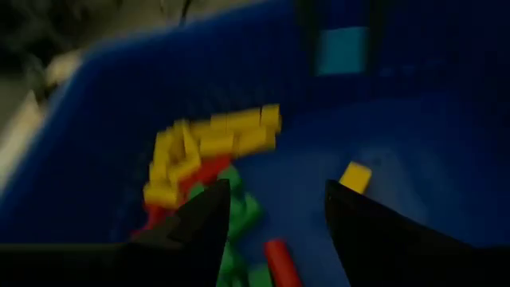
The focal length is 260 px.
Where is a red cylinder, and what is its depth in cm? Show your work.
Pixel: (280, 263)
Endpoints: (270, 269), (292, 261)
Span in the image = √((292 − 270)² + (269 − 261)²) = 23 px
Real span ≈ 2.9 cm
Distance from the camera = focal length × real span ÷ span in the image = 260 × 2.9 ÷ 23 = 32.8 cm
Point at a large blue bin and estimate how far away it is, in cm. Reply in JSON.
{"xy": [409, 119], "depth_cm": 38.8}
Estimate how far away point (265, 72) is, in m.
0.366
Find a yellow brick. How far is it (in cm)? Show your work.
Pixel: (356, 175)
Endpoints: (345, 171), (367, 182)
Span in the image = √((367 − 345)² + (182 − 171)²) = 25 px
Real span ≈ 3.0 cm
Distance from the camera = focal length × real span ÷ span in the image = 260 × 3.0 ÷ 25 = 31.2 cm
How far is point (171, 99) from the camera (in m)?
0.418
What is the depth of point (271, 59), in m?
0.347
